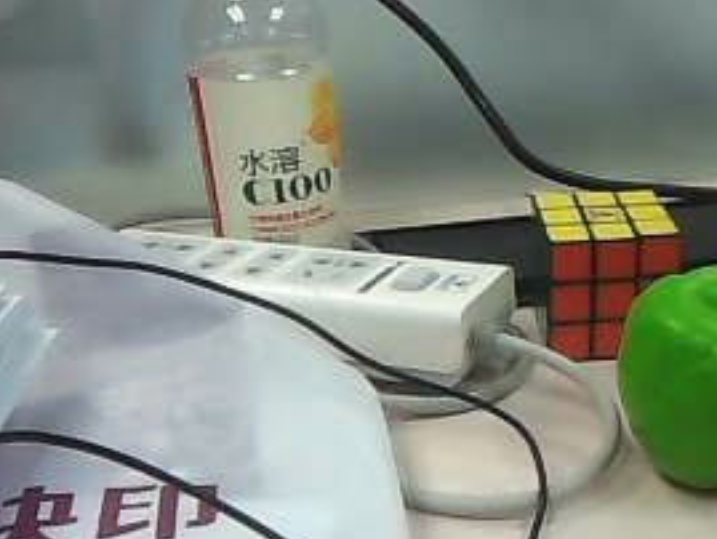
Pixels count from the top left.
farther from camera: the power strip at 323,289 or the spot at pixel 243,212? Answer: spot at pixel 243,212
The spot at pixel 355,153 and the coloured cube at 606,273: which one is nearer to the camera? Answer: coloured cube at 606,273
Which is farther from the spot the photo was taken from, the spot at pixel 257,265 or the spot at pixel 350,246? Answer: spot at pixel 350,246
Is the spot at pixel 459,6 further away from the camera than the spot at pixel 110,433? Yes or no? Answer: yes
